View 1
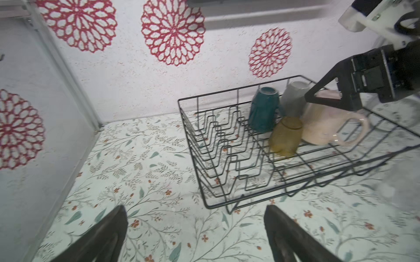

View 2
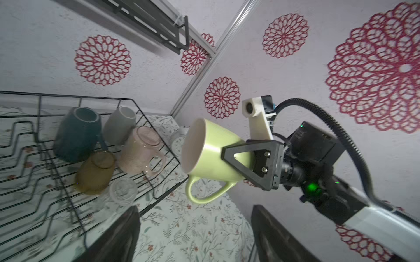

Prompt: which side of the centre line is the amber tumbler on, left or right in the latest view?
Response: Left.

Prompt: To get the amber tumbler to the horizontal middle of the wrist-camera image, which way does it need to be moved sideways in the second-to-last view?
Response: Left.

